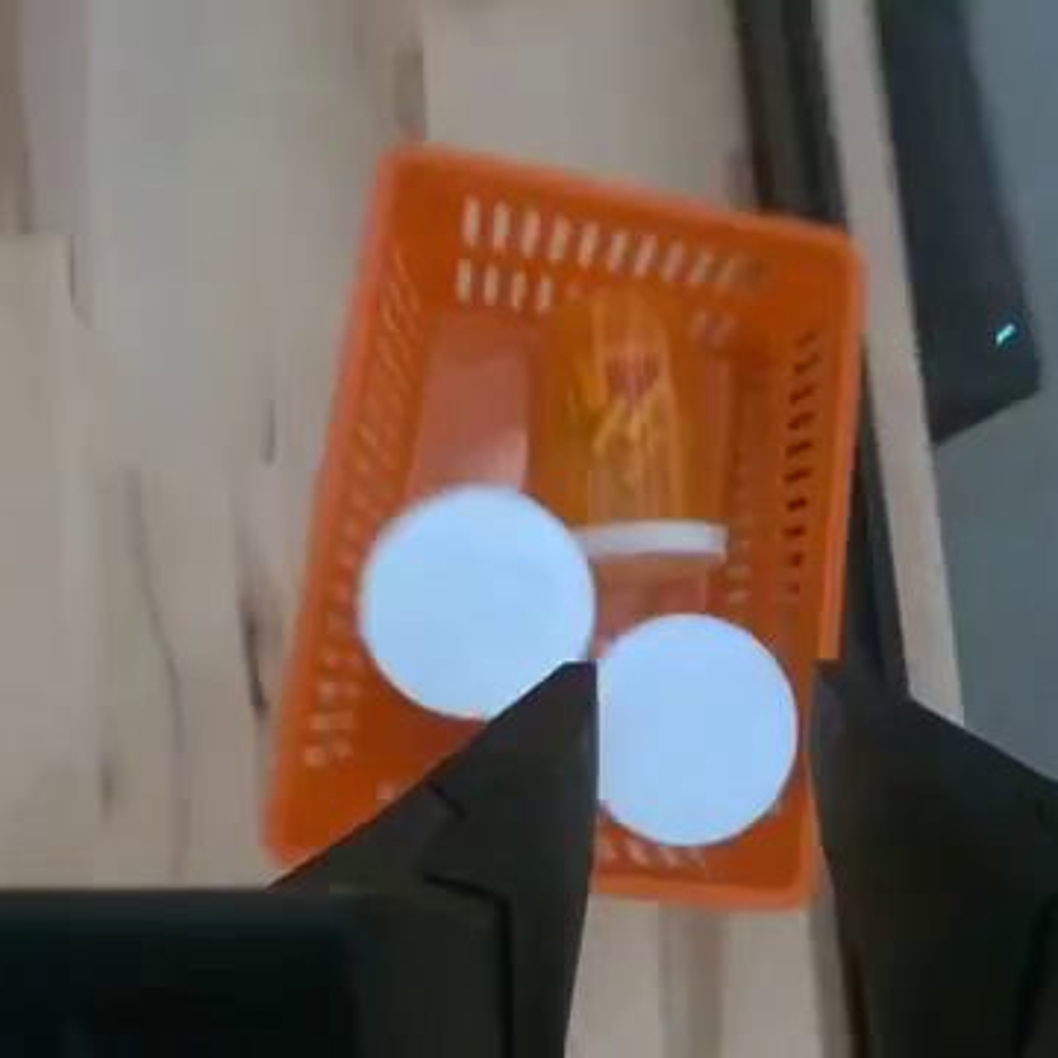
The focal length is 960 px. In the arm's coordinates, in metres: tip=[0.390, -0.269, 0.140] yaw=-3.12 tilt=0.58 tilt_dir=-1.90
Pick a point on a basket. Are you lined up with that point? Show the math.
Basket: at (498, 236)
Spot straight below the gripper: (533, 705)
Error right in the image ≈ -0.016 m
Error up in the image ≈ 0.109 m
Image right, in the arm's axes = (cos(yaw), sin(yaw)) = (cos(-3.12), sin(-3.12)) = (-1.000, -0.022)
Image up, in the arm's axes = (-sin(yaw), cos(yaw)) = (0.022, -1.000)
Move = error right * image right + error up * image up = -0.016 * (-1.000, -0.022) + 0.109 * (0.022, -1.000) = (0.018, -0.109) m
Target = tip + move = (0.390, -0.269) + (0.018, -0.109) = (0.408, -0.378) m
Length of the move = sqrt(0.018^2 + (-0.109)^2) = 0.110 m
Lined up (within 0.02 m)? 0.110 >= 0.02, so no
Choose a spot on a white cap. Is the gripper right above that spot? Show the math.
White cap: at (477, 601)
Spot straight below the gripper: (533, 705)
Error right in the image ≈ -0.020 m
Error up in the image ≈ 0.019 m
Image right, in the arm's axes = (cos(yaw), sin(yaw)) = (cos(-3.12), sin(-3.12)) = (-1.000, -0.022)
Image up, in the arm's axes = (-sin(yaw), cos(yaw)) = (0.022, -1.000)
Move = error right * image right + error up * image up = -0.020 * (-1.000, -0.022) + 0.019 * (0.022, -1.000) = (0.020, -0.019) m
Target = tip + move = (0.390, -0.269) + (0.020, -0.019) = (0.410, -0.288) m
Length of the move = sqrt(0.020^2 + (-0.019)^2) = 0.028 m
Lined up (within 0.02 m)? 0.028 >= 0.02, so no
